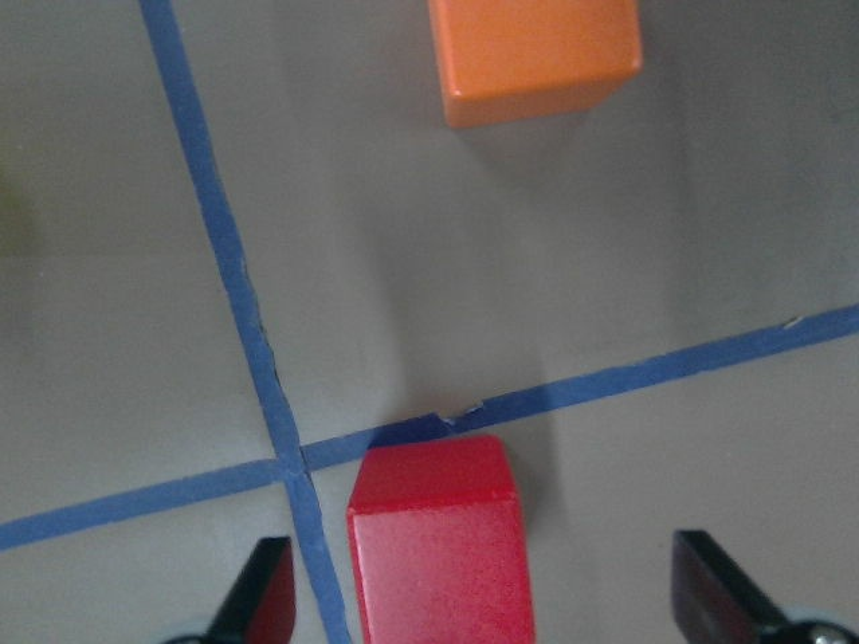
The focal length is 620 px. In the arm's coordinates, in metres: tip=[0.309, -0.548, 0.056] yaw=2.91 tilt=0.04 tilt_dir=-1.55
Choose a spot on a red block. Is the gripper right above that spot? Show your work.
Red block: pixel (434, 515)
Spot straight below the gripper: (475, 530)
Error right in the image ≈ -0.011 m
Error up in the image ≈ 0.004 m
Image right, in the arm's axes = (cos(yaw), sin(yaw)) = (cos(2.91), sin(2.91)) = (-0.973, 0.230)
Image up, in the arm's axes = (-sin(yaw), cos(yaw)) = (-0.230, -0.973)
Move = error right * image right + error up * image up = -0.011 * (-0.973, 0.230) + 0.004 * (-0.230, -0.973) = (0.010, -0.006) m
Goal = tip + move = (0.309, -0.548) + (0.010, -0.006) = (0.319, -0.554) m
Length of the move = sqrt(0.010^2 + (-0.006)^2) = 0.012 m
Lined up (within 0.02 m)? 0.012 < 0.02, so yes
